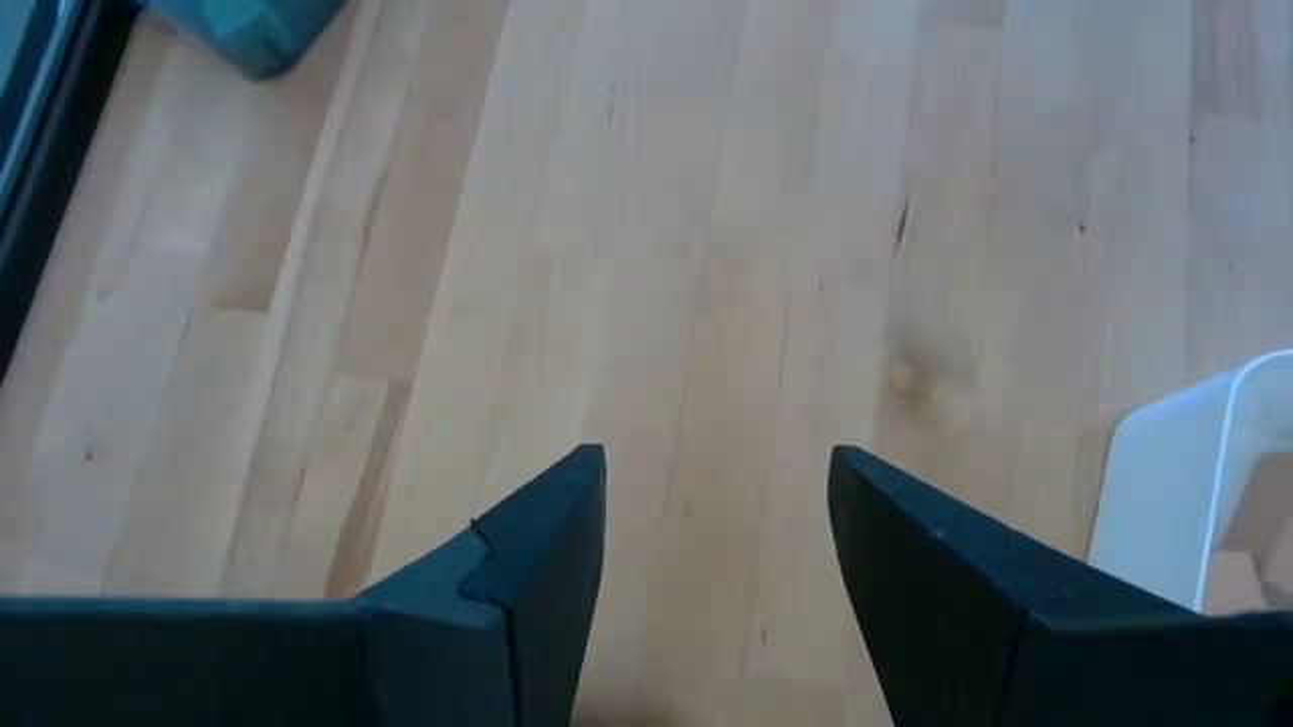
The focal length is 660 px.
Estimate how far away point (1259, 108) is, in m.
0.344
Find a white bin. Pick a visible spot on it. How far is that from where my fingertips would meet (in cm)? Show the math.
Where the fingertips would meet: pixel (712, 483), depth ≈ 11.0 cm
White bin: pixel (1192, 441), depth ≈ 25.3 cm
Forward = object depth - fingertip depth = 25.3 - 11.0 = 14.3 cm
Right of the fingertips ≈ 20.1 cm
Down from the fingertips ≈ 0.9 cm
Straight-line distance = √(forward² + right² + down²) = √(14.3² + 20.1² + 0.9²) = 24.7 cm
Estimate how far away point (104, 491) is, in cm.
34.4
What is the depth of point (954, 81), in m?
0.360
